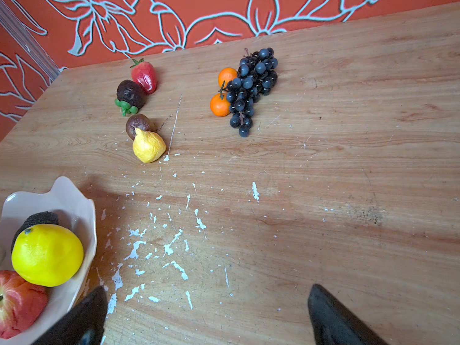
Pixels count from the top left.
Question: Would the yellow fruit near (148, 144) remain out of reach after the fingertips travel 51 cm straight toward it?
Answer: nope

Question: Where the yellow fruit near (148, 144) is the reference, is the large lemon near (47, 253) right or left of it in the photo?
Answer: left

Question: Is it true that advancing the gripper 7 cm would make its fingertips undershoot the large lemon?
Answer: yep

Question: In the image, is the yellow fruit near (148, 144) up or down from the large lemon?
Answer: up

